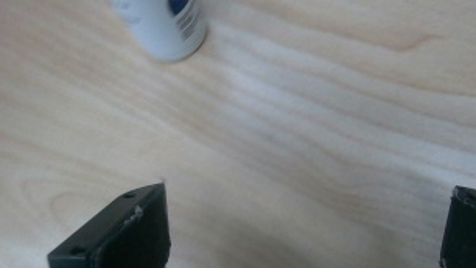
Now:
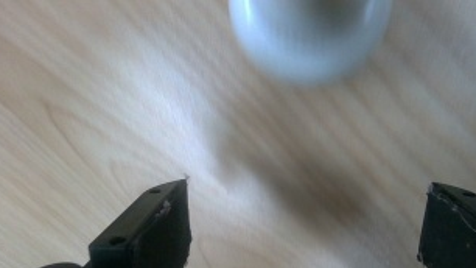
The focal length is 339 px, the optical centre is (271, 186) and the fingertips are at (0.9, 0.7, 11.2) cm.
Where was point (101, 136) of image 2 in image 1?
[18, 163]
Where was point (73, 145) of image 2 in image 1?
out of view
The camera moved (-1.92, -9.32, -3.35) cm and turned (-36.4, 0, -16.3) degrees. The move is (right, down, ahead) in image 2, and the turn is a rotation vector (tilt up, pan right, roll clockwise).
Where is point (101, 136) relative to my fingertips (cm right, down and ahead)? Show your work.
In image 1: (18, 163)
Lens distortion: small
Without the rotation = (18, 163) rotated by (36.4, 0, 16.3) degrees = (-25, -216)
Parallax in y = -216 - 136 = -352 px
Pixels from centre = -216 - 186 = -402 px
Depth = (focal length * move down - pixels from centre * move ahead) / parallax = (339 * (-9.32) - (-402) * (-3.35)) / (-352) = (-3159.48 - 1346.7) / (-352) = -4506.18 / (-352) = 12.8 cm
Right of the camera = (x - centre x) * depth / focal length = (101 - 271) * 12.8 / 339 = -6.4 cm
Down from the camera = (y - centre y) * depth / focal length = (136 - 186) * 12.8 / 339 = -1.9 cm
From the fingertips = (right, down, depth) - fingertips = (-6.4, -1.9, 12.8) - (0.9, 0.7, 11.2) = (-7.3, -2.6, 1.6) cm
Is that point where the fingertips would close? no
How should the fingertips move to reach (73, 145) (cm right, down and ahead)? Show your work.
In image 1: out of view, so can't triangulate
Estimated depth ≈ 12.9 cm
Right of the camera = (x - centre x) * depth / focal length = (73 - 271) * 12.9 / 339 = -7.5 cm
Down from the camera = (y - centre y) * depth / focal length = (145 - 186) * 12.9 / 339 = -1.6 cm
From the fingertips = (right, down, depth) - fingertips = (-7.5, -1.6, 12.9) - (0.9, 0.7, 11.2) = (-8.4, -2.3, 1.7) cm
Is that point where the fingertips would close? no
